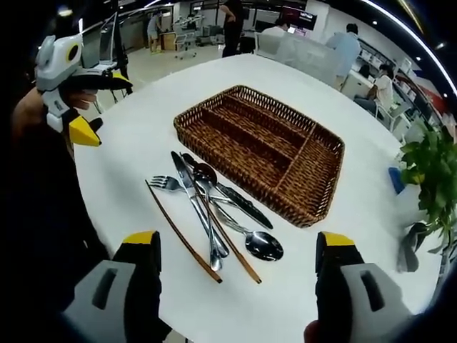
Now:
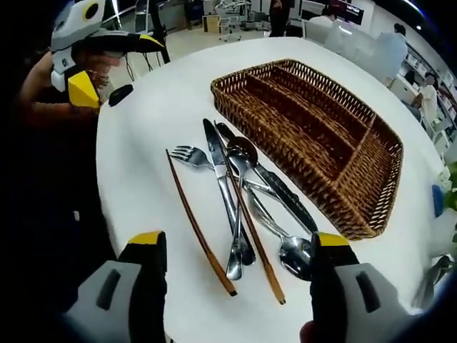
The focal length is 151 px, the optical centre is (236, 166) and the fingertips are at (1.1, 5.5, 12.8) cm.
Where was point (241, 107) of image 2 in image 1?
[200, 141]
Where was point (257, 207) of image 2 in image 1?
[222, 214]
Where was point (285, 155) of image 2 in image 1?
[236, 173]
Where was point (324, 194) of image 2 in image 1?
[270, 197]
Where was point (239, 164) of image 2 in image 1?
[204, 185]
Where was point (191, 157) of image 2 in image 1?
[166, 184]
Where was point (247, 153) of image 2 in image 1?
[208, 175]
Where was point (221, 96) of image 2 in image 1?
[183, 132]
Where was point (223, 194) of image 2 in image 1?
[196, 209]
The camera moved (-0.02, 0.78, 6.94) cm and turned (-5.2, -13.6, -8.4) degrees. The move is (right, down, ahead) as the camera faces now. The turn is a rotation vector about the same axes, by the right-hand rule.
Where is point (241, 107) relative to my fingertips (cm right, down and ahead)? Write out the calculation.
Match in image 1: (200, 141)
Lens distortion: too large to triangulate
Depth ≈ 20.2 cm
Right of the camera ≈ 0.8 cm
Down from the camera ≈ -8.3 cm
Offset = (right, down, depth) − fingertips = (0.8, -8.3, 20.2) − (1.1, 5.5, 12.8) = (-0.3, -13.8, 7.4) cm
Would the fingertips close on that exact spot? no
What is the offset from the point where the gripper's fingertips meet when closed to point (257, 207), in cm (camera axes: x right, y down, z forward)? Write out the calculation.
Match in image 1: (222, 214)
Lens distortion: small
Without the rotation = (222, 214) rotated by (5.2, 13.6, 8.4) degrees = (252, 199)
Shift in y = 199 − 207 = -8 px, too small to triangulate
Depth ≈ 18.0 cm
Right of the camera = (x − centre x) × depth ÷ focal length = (257 − 236) × 18.0 ÷ 151 = 2.5 cm
Down from the camera = (y − centre y) × depth ÷ focal length = (207 − 166) × 18.0 ÷ 151 = 4.9 cm
Offset = (right, down, depth) − fingertips = (2.5, 4.9, 18.0) − (1.1, 5.5, 12.8) = (1.4, -0.6, 5.2) cm
Would the fingertips close on that exact spot? no
